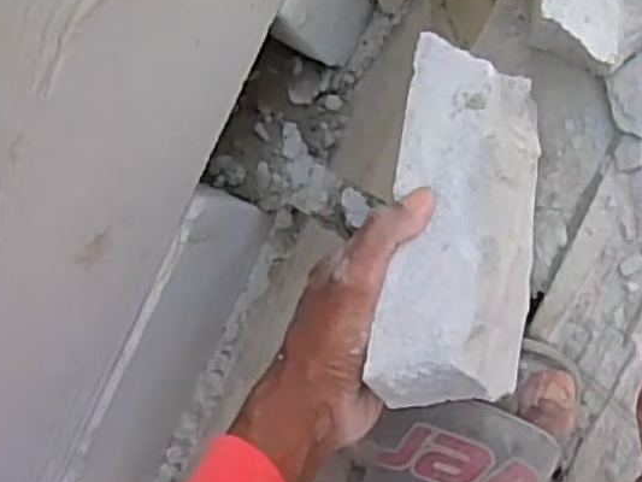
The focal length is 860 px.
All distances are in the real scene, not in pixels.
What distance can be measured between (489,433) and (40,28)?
0.372m

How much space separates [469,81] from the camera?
49.4 cm

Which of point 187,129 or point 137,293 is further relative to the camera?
point 137,293

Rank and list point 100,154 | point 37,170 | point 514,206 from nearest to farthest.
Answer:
point 37,170
point 100,154
point 514,206

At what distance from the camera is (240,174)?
0.679 metres

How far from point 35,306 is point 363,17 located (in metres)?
0.394

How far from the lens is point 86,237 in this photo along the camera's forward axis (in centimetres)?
43.9

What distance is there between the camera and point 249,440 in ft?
1.425

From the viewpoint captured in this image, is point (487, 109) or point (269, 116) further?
point (269, 116)

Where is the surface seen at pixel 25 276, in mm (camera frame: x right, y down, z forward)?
(-133, 16, 404)

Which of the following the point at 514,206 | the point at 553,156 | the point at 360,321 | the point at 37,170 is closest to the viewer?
the point at 37,170

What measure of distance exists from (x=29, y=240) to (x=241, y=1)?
18.2cm

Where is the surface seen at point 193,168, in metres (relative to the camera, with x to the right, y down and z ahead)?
(-0.077, -0.045, 0.531)

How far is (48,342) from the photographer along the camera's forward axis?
45.7 cm

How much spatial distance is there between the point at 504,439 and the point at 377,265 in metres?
0.168

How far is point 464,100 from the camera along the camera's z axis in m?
0.490

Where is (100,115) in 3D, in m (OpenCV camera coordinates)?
(-0.098, -0.057, 0.393)

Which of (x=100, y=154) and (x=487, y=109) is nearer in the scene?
(x=100, y=154)

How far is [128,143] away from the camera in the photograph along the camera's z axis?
1.409 feet

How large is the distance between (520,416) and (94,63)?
35.6cm

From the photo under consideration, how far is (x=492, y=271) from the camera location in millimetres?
462

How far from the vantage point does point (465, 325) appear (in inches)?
17.05

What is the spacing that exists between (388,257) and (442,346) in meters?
0.061
